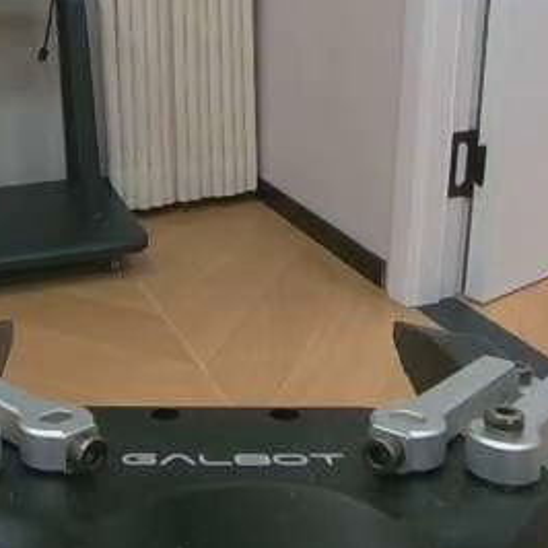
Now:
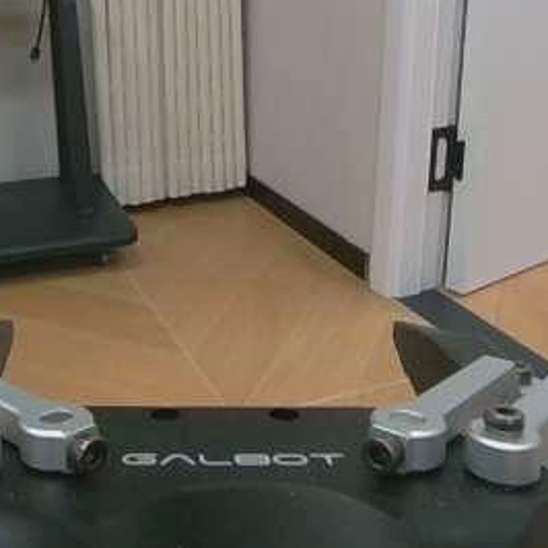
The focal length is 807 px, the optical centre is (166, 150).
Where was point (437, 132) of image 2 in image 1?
[458, 136]
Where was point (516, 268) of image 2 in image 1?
[536, 276]
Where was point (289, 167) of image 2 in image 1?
[303, 171]
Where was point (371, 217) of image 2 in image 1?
[389, 222]
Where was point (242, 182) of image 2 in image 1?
[253, 185]
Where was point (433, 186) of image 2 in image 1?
[453, 191]
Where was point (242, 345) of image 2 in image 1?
[257, 355]
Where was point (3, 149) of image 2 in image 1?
[9, 152]
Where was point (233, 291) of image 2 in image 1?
[247, 299]
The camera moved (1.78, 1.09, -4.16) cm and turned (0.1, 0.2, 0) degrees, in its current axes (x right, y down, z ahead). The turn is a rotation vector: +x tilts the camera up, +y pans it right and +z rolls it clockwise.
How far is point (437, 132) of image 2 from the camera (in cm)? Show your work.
Same point in image 1: (458, 136)
Lens distortion: small
Corrected for the turn = (458, 136) rotated by (-0.1, -0.2, 0) degrees = (455, 137)
Parallax in x = 455 − 437 = 18 px
Pixels from centre = 455 − 166 = 289 px
Depth = (focal length × move right − pixels from centre × move ahead) / parallax = (807 × 1.78 − 289 × (-4.16)) / 18 = (1436.46 − (-1202.24)) / 18 = 2638.7 / 18 = 146.6 cm
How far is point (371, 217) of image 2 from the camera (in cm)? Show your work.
Same point in image 1: (389, 222)
Lens distortion: small
Corrected for the turn = (389, 222) rotated by (-0.1, -0.2, 0) degrees = (386, 223)
Parallax in x = 386 − 371 = 15 px
Pixels from centre = 386 − 166 = 220 px
Depth = (focal length × move right − pixels from centre × move ahead) / parallax = (807 × 1.78 − 220 × (-4.16)) / 15 = (1436.46 − (-915.2)) / 15 = 2351.66 / 15 = 156.8 cm
